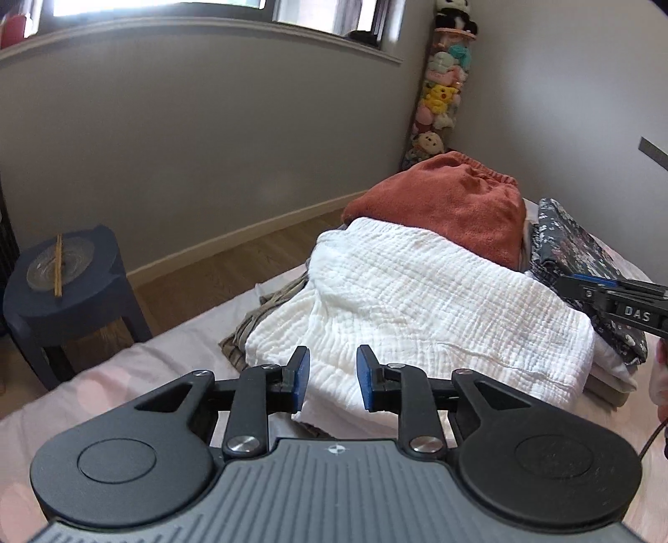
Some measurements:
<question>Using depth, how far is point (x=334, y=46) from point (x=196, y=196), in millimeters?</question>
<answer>Just about 888 millimeters.</answer>
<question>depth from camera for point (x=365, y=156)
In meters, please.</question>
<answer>That's 1.685 meters.</answer>
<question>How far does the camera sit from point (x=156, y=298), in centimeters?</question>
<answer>Point (x=156, y=298) sits about 102.3 centimeters away.</answer>
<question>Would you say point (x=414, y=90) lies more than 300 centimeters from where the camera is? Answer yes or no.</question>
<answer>no</answer>
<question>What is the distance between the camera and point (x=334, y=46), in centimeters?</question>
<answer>Close to 110.7 centimeters.</answer>
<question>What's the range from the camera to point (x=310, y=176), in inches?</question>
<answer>Roughly 58.2 inches.</answer>
